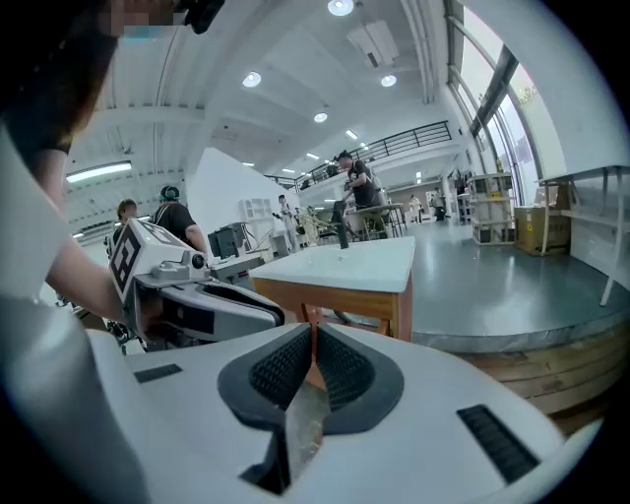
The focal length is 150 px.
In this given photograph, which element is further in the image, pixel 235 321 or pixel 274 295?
pixel 274 295

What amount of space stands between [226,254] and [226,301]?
10.468ft

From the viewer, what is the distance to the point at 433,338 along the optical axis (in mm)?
549

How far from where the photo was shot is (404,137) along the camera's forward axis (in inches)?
170.67

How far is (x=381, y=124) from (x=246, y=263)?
724.9cm

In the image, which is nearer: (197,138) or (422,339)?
(422,339)

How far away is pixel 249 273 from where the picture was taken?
0.649m

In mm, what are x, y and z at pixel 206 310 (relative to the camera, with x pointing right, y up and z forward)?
(-76, -42, 88)

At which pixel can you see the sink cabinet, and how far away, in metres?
(340, 299), 0.359 metres

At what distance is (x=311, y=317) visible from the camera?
498mm

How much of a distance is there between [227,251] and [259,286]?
8.667 ft

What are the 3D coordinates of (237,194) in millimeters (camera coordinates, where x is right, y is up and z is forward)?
(-2222, 1673, 3952)

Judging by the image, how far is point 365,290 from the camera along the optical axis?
0.307 metres

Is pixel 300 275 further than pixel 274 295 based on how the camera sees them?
No

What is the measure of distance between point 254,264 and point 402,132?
705.3 centimetres

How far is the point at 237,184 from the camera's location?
12.987 ft

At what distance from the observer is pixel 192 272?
13.1 cm

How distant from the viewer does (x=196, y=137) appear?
1.591m
